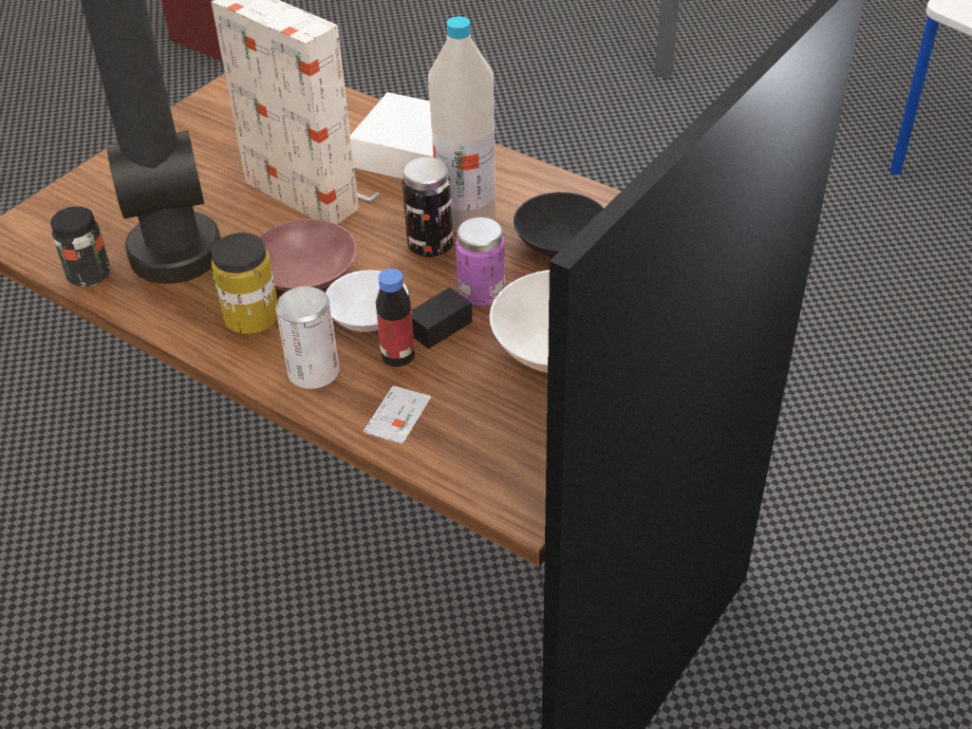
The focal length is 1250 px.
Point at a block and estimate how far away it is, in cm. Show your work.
Pixel: (440, 317)
Edge pixels: (413, 333), (467, 300)
Span in the image = sqrt((467 - 413)**2 + (333 - 300)**2) = 63 px
Actual span ~ 8.4 cm
Distance from the camera = focal length * actual span / span in the image = 1250 * 8.4 / 63 = 166.7 cm
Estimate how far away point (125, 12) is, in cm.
151.3
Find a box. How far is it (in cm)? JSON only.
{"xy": [289, 104], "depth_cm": 171.9}
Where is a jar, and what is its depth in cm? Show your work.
Pixel: (80, 246)
Edge pixels: (67, 208), (93, 284)
Span in the image = sqrt((93 - 67)**2 + (284 - 208)**2) = 80 px
Actual span ~ 11.0 cm
Distance from the camera = focal length * actual span / span in the image = 1250 * 11.0 / 80 = 171.9 cm
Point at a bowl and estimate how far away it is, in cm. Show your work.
Pixel: (553, 219)
Edge pixels: (525, 242), (576, 193)
Span in the image = sqrt((576 - 525)**2 + (242 - 193)**2) = 71 px
Actual span ~ 10.8 cm
Distance from the camera = focal length * actual span / span in the image = 1250 * 10.8 / 71 = 190.1 cm
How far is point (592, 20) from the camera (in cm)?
374.8
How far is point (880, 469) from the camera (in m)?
2.46
